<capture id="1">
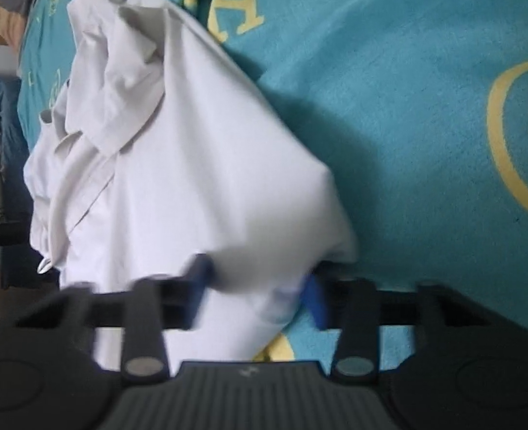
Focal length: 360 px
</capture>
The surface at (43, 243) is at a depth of 34.6 centimeters.
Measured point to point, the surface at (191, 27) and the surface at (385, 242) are 16.1 centimeters apart.
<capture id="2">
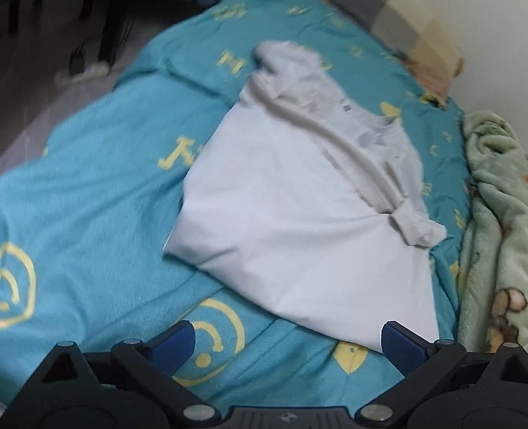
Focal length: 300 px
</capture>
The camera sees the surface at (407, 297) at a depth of 32.5 centimeters.
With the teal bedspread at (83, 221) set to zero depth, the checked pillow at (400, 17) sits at 62.6 centimeters.
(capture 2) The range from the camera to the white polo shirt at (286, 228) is 26.2 centimeters.
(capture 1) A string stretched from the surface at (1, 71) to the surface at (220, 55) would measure 142.8 centimeters.
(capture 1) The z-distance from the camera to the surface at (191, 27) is 19.0 centimeters.
